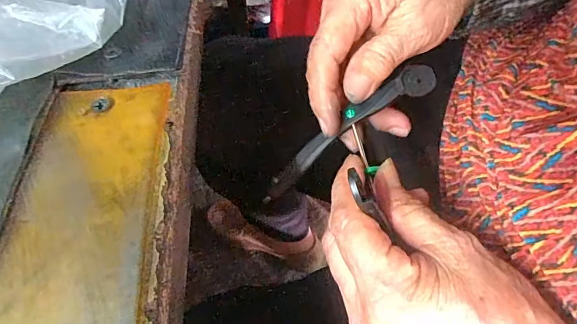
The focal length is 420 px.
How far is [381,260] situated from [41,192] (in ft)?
0.420

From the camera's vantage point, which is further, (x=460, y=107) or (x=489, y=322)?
(x=460, y=107)

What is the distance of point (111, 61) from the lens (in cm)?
16.7

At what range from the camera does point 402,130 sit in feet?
0.830

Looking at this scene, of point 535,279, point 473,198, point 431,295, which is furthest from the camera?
point 473,198

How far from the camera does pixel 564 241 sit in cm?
19.4

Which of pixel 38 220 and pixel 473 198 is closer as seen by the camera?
pixel 38 220

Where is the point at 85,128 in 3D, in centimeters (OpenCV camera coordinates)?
(-7.8, -1.3, 16.0)

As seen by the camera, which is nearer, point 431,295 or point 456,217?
point 431,295

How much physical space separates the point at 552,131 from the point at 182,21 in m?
0.177

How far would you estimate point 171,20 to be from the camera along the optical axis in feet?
0.602

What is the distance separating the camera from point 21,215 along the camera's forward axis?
138 millimetres

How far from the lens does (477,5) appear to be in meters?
0.257

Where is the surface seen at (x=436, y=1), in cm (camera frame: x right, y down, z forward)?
(8.0, -8.7, 22.7)

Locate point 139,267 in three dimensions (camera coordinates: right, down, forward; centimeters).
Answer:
(-4.7, 3.3, 13.2)

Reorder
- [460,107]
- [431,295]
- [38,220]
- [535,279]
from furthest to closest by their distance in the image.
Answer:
[460,107]
[535,279]
[431,295]
[38,220]

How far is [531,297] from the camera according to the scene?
0.571ft

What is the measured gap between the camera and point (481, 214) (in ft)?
0.808

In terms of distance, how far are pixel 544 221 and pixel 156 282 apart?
0.178 metres

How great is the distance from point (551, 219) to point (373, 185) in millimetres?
84

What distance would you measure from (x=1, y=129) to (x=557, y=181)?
0.767 feet

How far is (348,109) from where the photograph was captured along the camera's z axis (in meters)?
0.232
